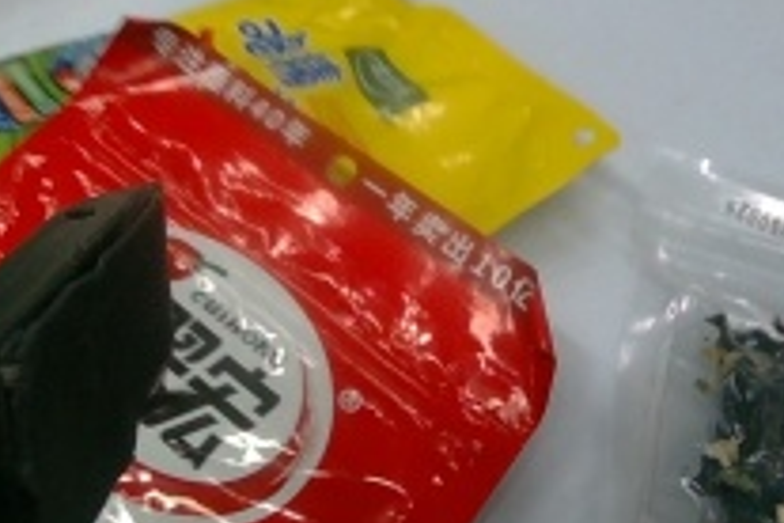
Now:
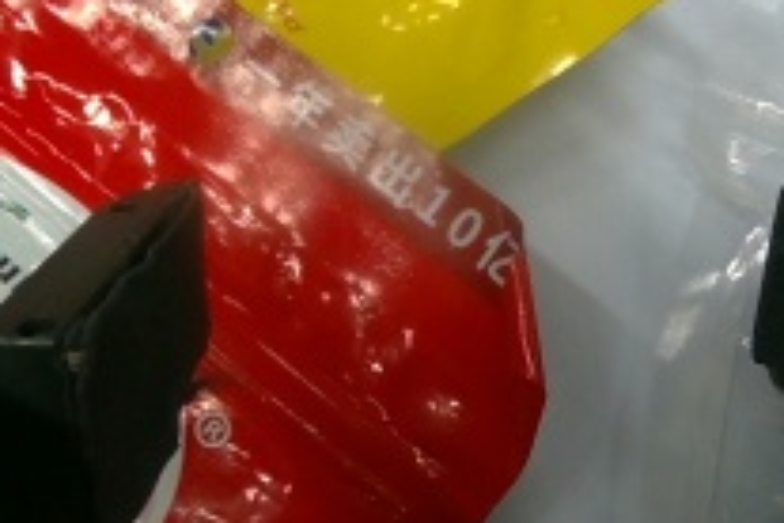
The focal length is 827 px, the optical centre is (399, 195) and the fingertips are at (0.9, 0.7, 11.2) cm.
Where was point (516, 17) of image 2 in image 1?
[518, 162]
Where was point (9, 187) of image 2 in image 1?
[212, 256]
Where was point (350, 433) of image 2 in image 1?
[435, 399]
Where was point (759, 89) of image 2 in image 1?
[675, 210]
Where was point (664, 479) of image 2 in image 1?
[627, 451]
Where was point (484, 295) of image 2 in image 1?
[515, 316]
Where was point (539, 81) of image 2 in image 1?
[535, 201]
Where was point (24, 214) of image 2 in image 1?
[223, 272]
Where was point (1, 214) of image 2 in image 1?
[209, 272]
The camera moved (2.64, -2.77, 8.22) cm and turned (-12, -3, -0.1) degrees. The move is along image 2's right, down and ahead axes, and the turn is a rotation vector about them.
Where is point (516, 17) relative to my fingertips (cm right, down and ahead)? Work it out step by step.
In image 1: (518, 162)
Lens distortion: small
Without the rotation = (518, 162) rotated by (12, 3, 0.1) degrees = (567, -16)
Shift in x = 567 - 516 = 51 px
Pixels from centre = 567 - 399 = 168 px
Depth = (focal length × move right - pixels from centre × move ahead) / shift = (827 × 2.64 - 168 × 8.22) / 51 = (2183.28 - 1380.96) / 51 = 802.32 / 51 = 15.7 cm
Right of the camera = (x - centre x) × depth / focal length = (516 - 399) × 15.7 / 827 = 2.2 cm
Down from the camera = (y - centre y) × depth / focal length = (17 - 195) × 15.7 / 827 = -3.4 cm
Offset = (right, down, depth) - fingertips = (2.2, -3.4, 15.7) - (0.9, 0.7, 11.2) = (1.3, -4.1, 4.5) cm
Between the fingers? no
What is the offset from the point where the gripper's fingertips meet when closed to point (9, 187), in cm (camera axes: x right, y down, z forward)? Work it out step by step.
In image 1: (212, 256)
Lens distortion: small
Without the rotation = (212, 256) rotated by (12, 3, 0.1) degrees = (256, 82)
Shift in x = 256 - 9 = 247 px
Pixels from centre = 256 - 399 = -143 px
Depth = (focal length × move right - pixels from centre × move ahead) / shift = (827 × 2.64 - (-143) × 8.22) / 247 = (2183.28 - (-1175.46)) / 247 = 3358.74 / 247 = 13.6 cm
Right of the camera = (x - centre x) × depth / focal length = (9 - 399) × 13.6 / 827 = -6.4 cm
Down from the camera = (y - centre y) × depth / focal length = (187 - 195) × 13.6 / 827 = -0.1 cm
Offset = (right, down, depth) - fingertips = (-6.4, -0.1, 13.6) - (0.9, 0.7, 11.2) = (-7.3, -0.8, 2.4) cm
Between the fingers? no
